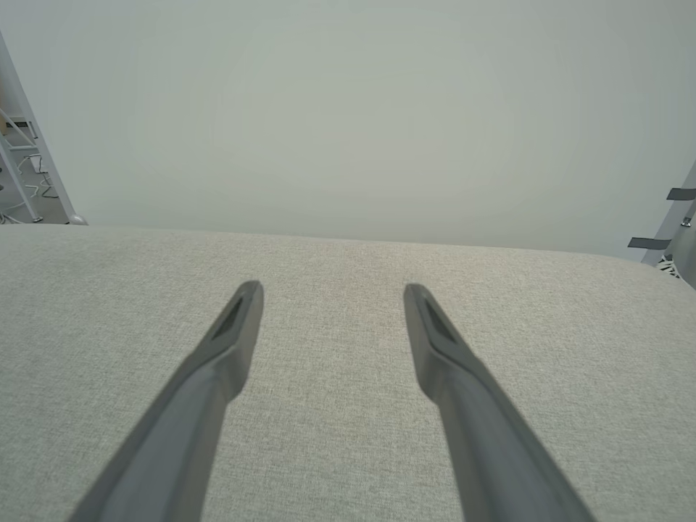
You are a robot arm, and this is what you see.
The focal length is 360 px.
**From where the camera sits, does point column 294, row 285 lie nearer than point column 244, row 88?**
Yes.

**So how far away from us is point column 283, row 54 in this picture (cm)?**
53.4

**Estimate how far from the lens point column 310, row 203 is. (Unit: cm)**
67.3

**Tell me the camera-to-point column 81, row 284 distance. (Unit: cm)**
35.2

